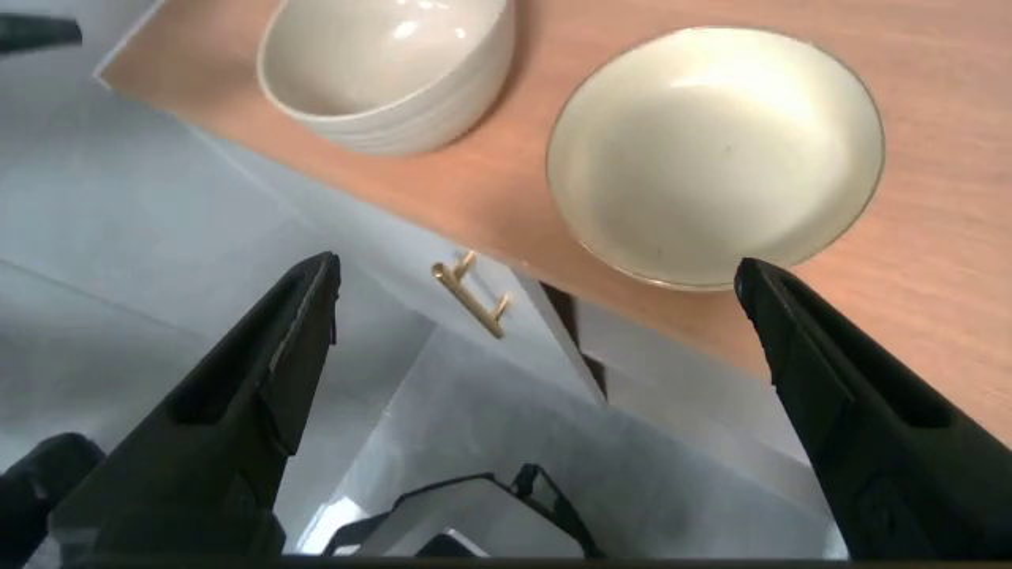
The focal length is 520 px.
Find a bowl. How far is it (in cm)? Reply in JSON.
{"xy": [718, 141], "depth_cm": 24.4}
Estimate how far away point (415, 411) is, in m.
1.067
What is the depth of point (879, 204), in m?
0.210
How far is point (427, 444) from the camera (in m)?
1.034
